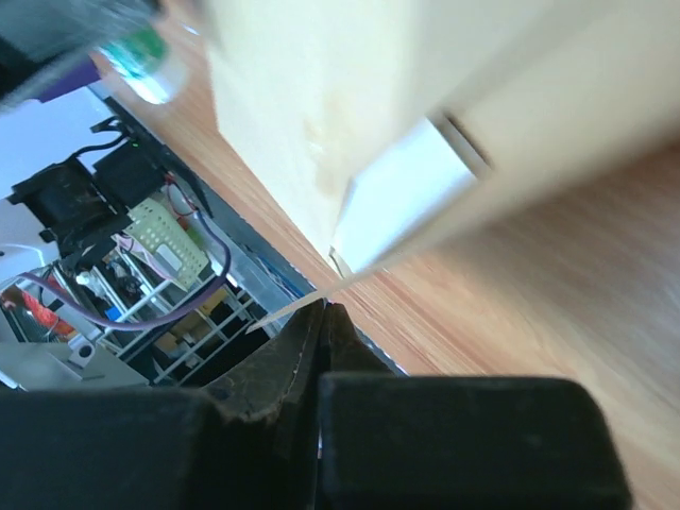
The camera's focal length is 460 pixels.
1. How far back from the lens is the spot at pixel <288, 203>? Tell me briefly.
Close to 0.250 m.
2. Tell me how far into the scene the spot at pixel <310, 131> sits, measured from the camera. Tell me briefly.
About 0.161 m.
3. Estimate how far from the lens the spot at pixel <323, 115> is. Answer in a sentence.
The spot at pixel <323, 115> sits about 0.144 m away.
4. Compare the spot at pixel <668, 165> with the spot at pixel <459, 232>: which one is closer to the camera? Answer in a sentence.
The spot at pixel <668, 165> sits closer.
